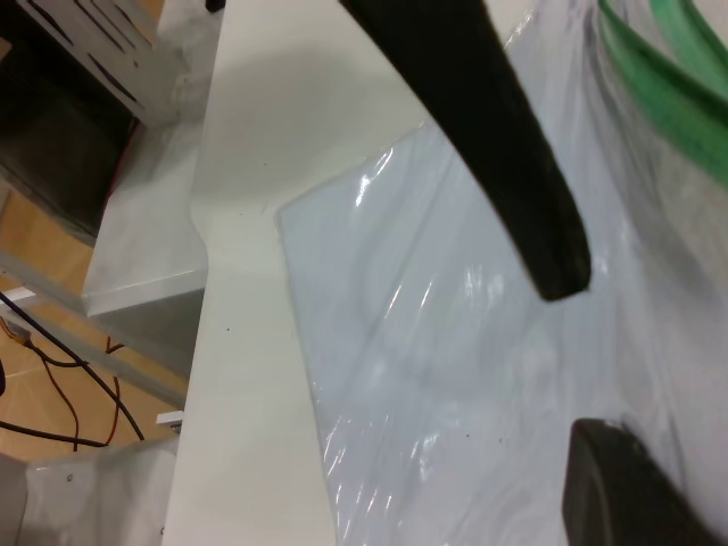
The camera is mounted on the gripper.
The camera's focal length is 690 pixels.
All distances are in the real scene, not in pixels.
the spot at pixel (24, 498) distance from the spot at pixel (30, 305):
0.255 m
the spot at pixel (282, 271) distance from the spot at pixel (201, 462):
0.102 m
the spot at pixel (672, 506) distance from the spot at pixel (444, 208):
0.235 m
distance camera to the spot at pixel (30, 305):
0.860 m
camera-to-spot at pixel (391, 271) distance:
0.325 m
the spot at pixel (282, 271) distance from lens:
0.360 m
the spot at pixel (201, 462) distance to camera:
0.330 m
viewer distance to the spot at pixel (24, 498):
0.703 m
